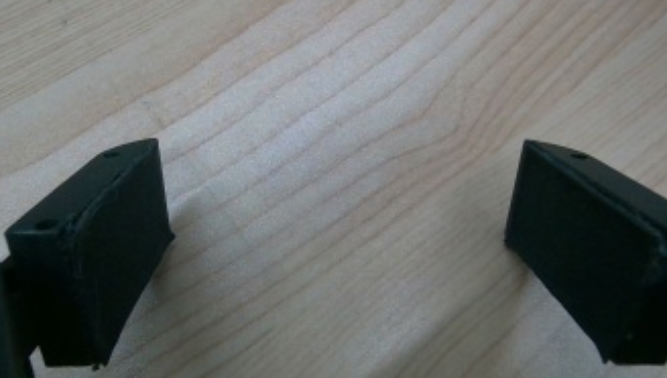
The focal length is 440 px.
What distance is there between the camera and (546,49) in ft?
0.433

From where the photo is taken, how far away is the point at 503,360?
97 mm

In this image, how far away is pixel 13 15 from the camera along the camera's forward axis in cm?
12.3

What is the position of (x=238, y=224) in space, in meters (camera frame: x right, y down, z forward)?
(-0.023, 0.009, 0.105)

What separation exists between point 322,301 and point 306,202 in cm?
2.4

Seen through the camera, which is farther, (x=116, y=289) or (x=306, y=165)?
(x=306, y=165)

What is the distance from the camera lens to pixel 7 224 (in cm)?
10.0

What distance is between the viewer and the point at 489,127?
0.395 ft

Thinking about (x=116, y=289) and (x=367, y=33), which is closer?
(x=116, y=289)

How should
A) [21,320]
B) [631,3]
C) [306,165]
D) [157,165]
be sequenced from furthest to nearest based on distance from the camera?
[631,3]
[306,165]
[157,165]
[21,320]

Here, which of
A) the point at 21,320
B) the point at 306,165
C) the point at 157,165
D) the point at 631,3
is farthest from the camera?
the point at 631,3

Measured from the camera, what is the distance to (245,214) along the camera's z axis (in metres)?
0.106

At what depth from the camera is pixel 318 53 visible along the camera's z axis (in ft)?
0.413

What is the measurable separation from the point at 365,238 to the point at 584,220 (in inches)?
1.81

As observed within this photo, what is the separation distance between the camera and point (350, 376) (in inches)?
3.70

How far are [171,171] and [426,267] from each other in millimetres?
66

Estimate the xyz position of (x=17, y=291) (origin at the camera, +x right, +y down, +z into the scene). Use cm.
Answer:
(-4.6, 1.5, 6.1)

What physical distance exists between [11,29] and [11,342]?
0.109 meters

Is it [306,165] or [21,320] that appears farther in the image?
[306,165]

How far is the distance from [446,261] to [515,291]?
0.017 meters

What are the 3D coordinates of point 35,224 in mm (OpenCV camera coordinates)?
(-43, 5, 61)

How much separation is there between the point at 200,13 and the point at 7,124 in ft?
0.199

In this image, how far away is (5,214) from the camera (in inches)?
3.98
